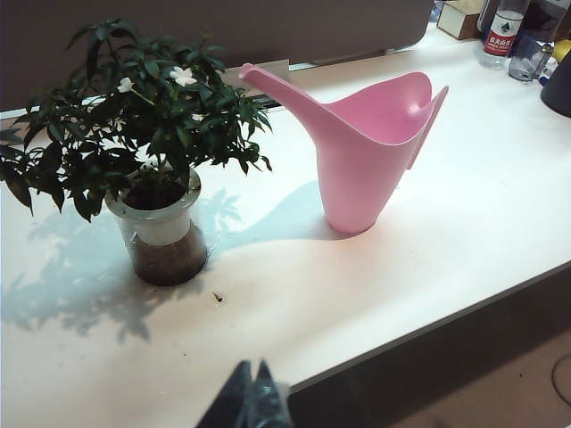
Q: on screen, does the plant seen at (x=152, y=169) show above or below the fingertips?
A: above
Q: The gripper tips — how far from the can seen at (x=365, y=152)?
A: 0.422 metres
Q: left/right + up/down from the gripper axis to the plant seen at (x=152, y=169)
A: left: 0.165 metres; down: 0.110 metres
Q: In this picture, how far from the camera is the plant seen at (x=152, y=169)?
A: 0.490 metres
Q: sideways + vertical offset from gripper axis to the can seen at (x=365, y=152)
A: right: 0.093 metres; down: 0.091 metres
